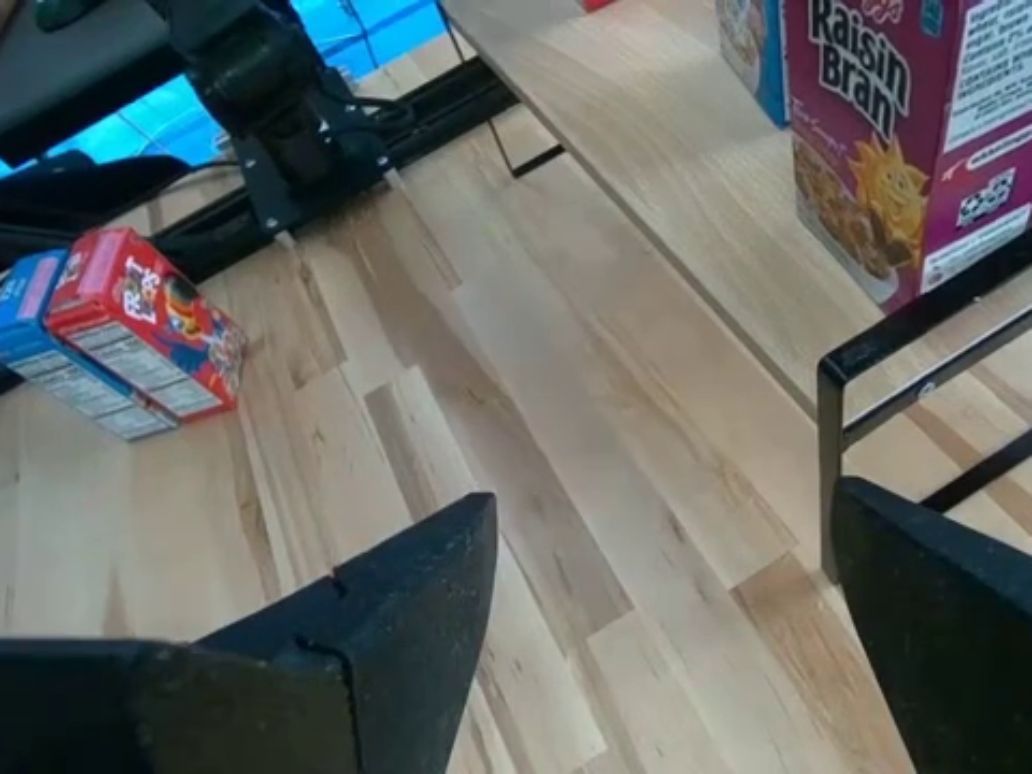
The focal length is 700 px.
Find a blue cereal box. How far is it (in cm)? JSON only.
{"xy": [16, 340], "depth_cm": 42.4}
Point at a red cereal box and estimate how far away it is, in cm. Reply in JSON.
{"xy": [132, 312], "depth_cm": 43.8}
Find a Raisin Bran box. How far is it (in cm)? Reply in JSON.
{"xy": [934, 82], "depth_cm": 15.6}
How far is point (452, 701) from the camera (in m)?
0.085
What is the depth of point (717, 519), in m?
0.372
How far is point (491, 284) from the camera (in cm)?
51.5
